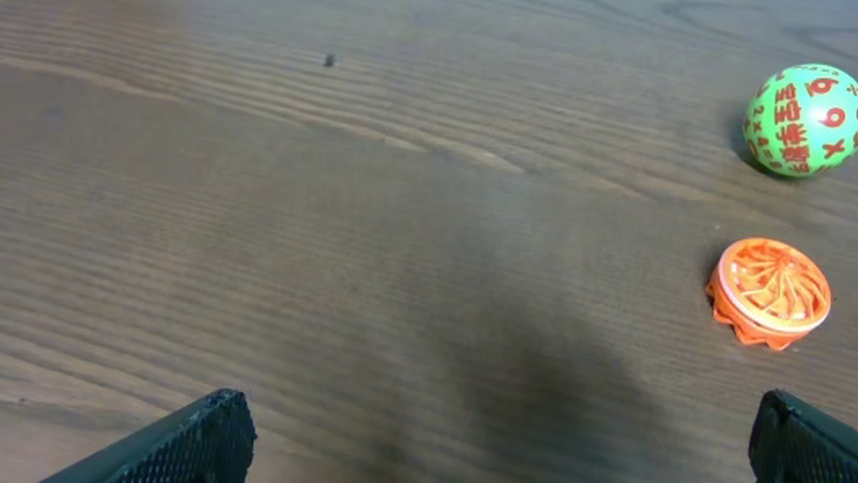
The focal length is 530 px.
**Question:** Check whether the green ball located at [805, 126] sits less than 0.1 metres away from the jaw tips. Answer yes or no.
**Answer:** no

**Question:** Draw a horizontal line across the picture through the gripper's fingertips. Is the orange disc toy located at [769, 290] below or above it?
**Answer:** above

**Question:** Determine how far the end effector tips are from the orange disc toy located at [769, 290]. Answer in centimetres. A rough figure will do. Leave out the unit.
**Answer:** 20

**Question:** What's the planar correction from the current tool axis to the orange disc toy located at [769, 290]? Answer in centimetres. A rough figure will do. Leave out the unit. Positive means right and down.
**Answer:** 13, 6

